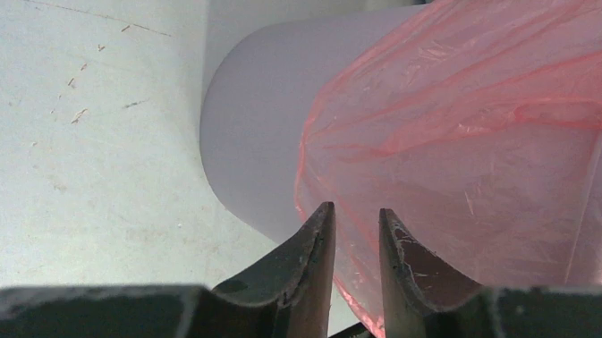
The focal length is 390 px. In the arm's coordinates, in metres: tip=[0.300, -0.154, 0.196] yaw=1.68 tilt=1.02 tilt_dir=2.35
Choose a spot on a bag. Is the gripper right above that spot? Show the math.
Bag: at (490, 125)
Spot straight below the gripper: (140, 143)
Error right in the image ≈ 0.028 m
Error up in the image ≈ 0.035 m
Image right, in the arm's axes = (cos(yaw), sin(yaw)) = (cos(1.68), sin(1.68)) = (-0.109, 0.994)
Image up, in the arm's axes = (-sin(yaw), cos(yaw)) = (-0.994, -0.109)
Move = error right * image right + error up * image up = 0.028 * (-0.109, 0.994) + 0.035 * (-0.994, -0.109) = (-0.038, 0.024) m
Target = tip + move = (0.300, -0.154) + (-0.038, 0.024) = (0.262, -0.130) m
Distance to move = sqrt((-0.038)^2 + 0.024^2) = 0.045 m
Lined up (within 0.02 m)? 0.045 >= 0.02, so no
